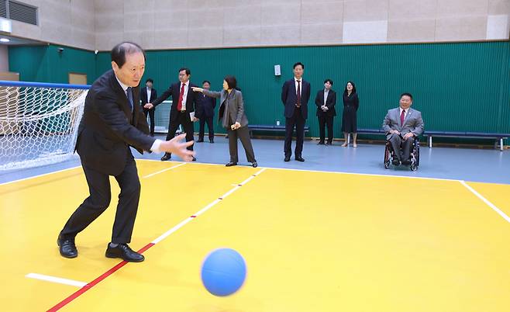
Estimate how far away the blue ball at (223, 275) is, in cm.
230.7
